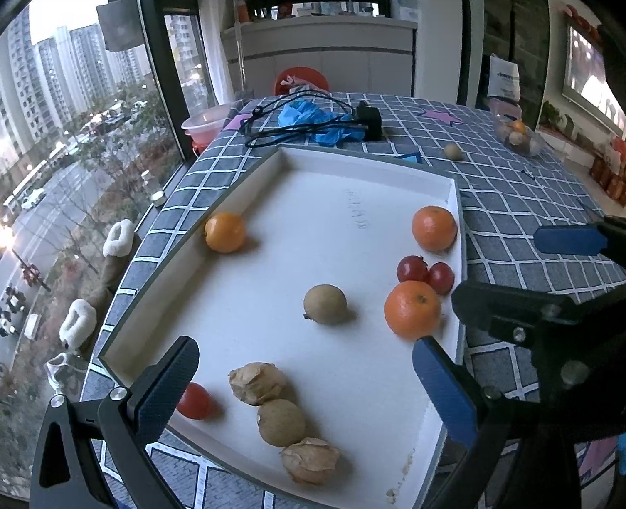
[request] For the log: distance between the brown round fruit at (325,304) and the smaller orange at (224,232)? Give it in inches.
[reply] 4.0 in
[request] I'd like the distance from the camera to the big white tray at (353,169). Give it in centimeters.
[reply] 27.3 cm
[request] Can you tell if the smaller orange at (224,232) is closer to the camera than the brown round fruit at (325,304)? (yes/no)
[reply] no
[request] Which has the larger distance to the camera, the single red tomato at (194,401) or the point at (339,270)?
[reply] the point at (339,270)
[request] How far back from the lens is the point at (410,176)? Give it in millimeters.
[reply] 252 mm
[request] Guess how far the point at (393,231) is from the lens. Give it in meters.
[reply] 0.221 m
